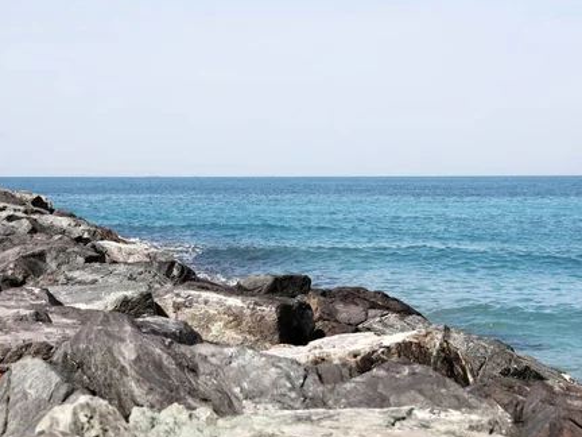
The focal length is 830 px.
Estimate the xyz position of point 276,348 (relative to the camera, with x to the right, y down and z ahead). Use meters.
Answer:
(-0.20, 1.84, 11.75)

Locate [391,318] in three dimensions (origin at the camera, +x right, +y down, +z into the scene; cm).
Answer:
(190, 190, 1579)

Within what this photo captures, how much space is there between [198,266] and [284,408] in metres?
25.1

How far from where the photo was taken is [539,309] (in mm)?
24537

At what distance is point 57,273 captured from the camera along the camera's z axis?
14.3 metres

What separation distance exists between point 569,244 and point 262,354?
130ft

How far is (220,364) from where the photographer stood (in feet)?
26.3

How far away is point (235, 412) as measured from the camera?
7454 millimetres

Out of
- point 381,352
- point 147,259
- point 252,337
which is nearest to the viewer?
point 381,352

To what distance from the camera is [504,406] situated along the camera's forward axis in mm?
8016

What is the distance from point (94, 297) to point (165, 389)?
5151 mm

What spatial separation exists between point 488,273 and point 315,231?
71.6 feet

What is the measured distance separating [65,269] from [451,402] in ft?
28.4

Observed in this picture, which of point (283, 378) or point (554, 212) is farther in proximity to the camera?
point (554, 212)

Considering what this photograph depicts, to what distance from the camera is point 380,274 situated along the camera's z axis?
32.8 m

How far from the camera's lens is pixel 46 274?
47.3 feet

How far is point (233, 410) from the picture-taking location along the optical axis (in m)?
7.48

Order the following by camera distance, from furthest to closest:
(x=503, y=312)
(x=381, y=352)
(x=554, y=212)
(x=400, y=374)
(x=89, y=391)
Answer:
(x=554, y=212)
(x=503, y=312)
(x=381, y=352)
(x=400, y=374)
(x=89, y=391)

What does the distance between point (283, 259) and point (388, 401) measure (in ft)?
97.1

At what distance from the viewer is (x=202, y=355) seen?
8.14 metres

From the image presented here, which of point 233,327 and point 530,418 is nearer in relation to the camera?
point 530,418

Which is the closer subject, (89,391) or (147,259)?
(89,391)

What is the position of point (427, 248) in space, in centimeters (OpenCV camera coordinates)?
(682, 152, 4184)
